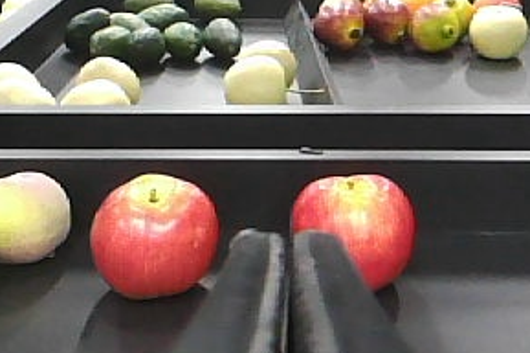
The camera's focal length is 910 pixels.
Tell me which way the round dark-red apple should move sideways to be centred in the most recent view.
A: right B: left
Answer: A: right
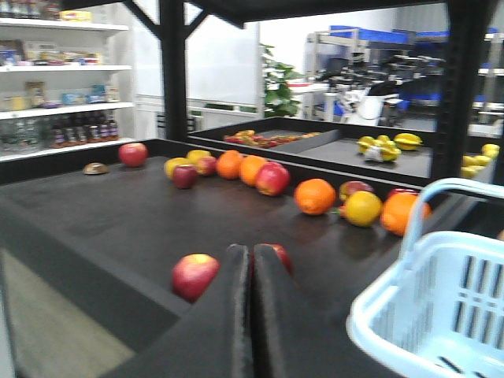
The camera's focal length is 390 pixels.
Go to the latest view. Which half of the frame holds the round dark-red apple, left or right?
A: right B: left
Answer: B: left
